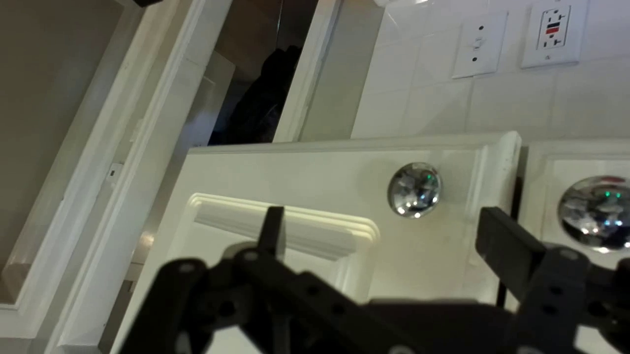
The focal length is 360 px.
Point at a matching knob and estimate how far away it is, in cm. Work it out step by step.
Location: (598, 213)
Edges: (593, 176), (593, 250)
Size in pixels = 250 - 176 = 74 px
Real size ≈ 3.0 cm
Distance = focal length · real size / size in pixels = 360 · 3.0 / 74 = 14.6 cm
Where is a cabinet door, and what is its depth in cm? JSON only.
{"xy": [428, 250], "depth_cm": 19.0}
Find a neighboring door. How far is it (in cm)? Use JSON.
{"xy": [545, 181], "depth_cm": 17.6}
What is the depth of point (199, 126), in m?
3.179
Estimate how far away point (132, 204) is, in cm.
146.8
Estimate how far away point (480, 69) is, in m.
0.585
